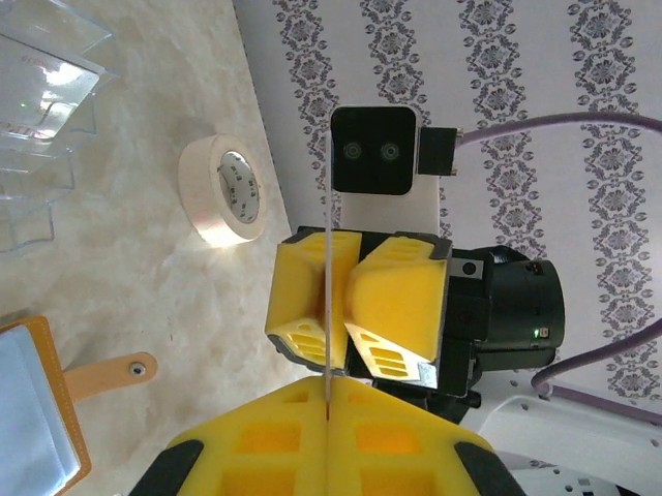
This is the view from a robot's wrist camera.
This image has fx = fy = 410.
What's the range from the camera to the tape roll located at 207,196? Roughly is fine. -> 0.39 m
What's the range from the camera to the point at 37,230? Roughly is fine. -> 0.25 m
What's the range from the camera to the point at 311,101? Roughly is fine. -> 0.66 m
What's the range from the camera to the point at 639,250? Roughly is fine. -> 0.59 m
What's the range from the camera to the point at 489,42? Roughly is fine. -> 0.57 m
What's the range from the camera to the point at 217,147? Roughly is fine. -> 0.40 m
